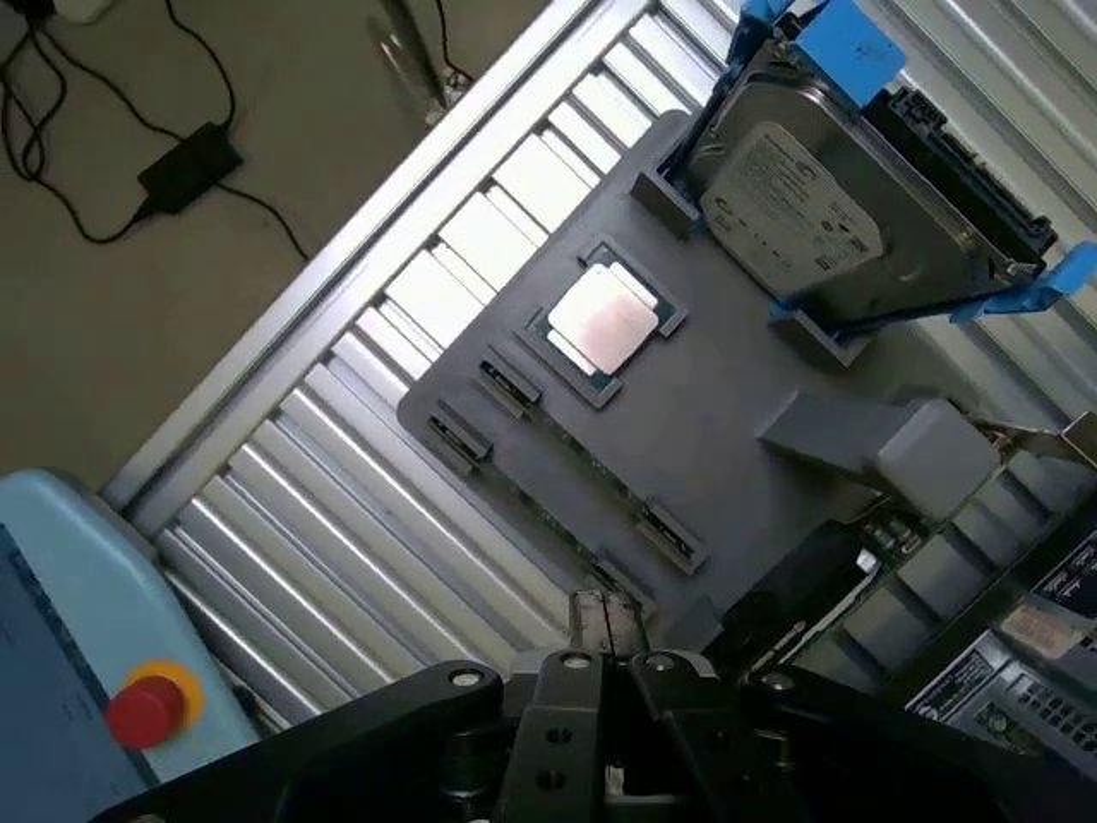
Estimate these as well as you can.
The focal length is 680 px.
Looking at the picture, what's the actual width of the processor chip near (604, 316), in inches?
Best guess: 1.7 in.
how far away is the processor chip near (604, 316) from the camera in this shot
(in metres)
About 0.320 m.
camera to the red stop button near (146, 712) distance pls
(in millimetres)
Around 296 mm.
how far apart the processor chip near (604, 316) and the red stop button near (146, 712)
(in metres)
They're about 0.273 m apart.
